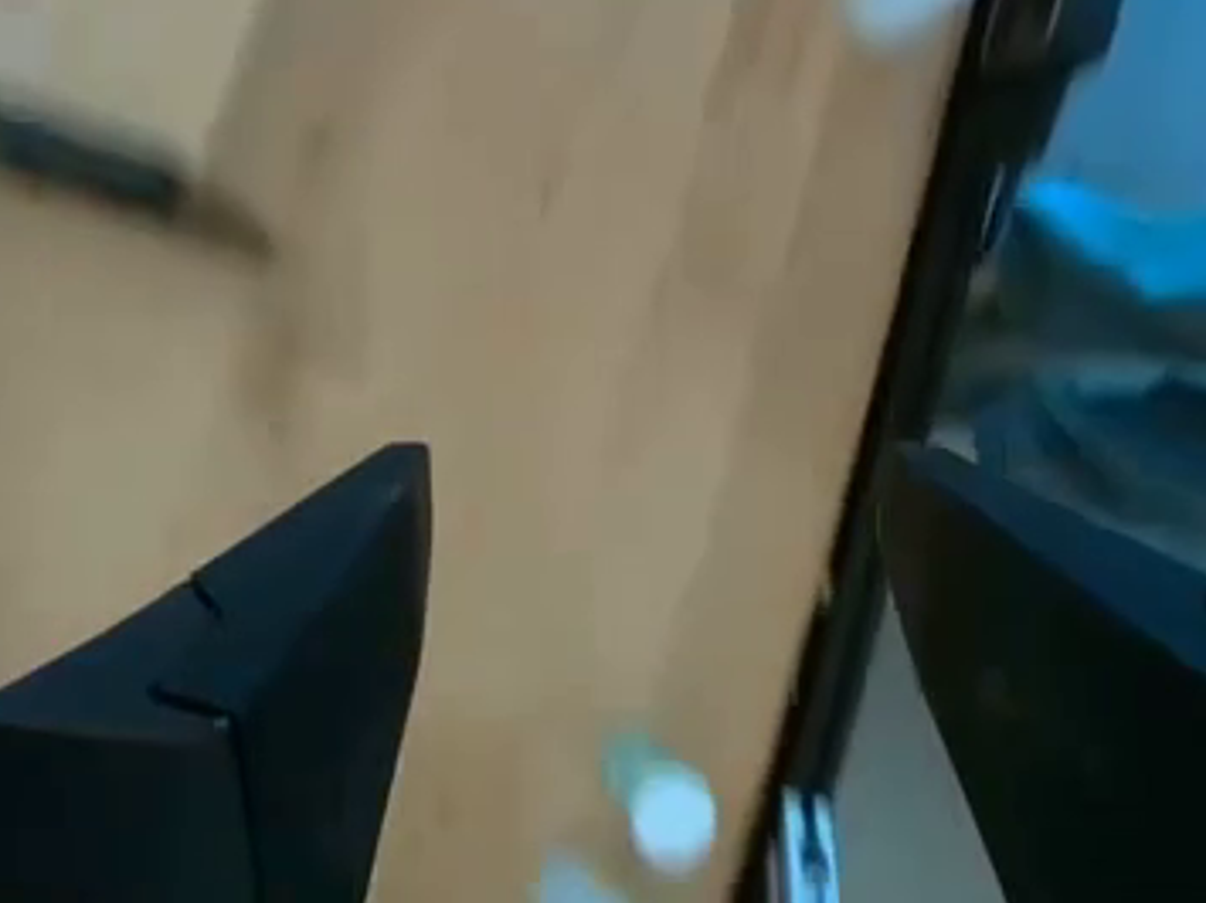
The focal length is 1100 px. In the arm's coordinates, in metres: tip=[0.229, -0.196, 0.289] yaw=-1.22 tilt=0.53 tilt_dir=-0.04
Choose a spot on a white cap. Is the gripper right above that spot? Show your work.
White cap: pixel (670, 796)
Spot straight below the gripper: (404, 469)
Gap right in the picture ≈ 0.079 m
Gap up in the picture ≈ -0.101 m
Picture right, in the arm's axes = (cos(yaw), sin(yaw)) = (cos(-1.22), sin(-1.22)) = (0.344, -0.939)
Picture up, in the arm's axes = (-sin(yaw), cos(yaw)) = (0.939, 0.344)
Move = gap right × picture right + gap up × picture up = 0.079 × (0.344, -0.939) + (-0.101) × (0.939, 0.344) = (-0.068, -0.109) m
New position = tip + move = (0.229, -0.196) + (-0.068, -0.109) = (0.161, -0.305) m
Length of the move = √((-0.068)² + (-0.109)²) = 0.128 m
Lined up (within 0.02 m)? 0.128 ≥ 0.02, so no
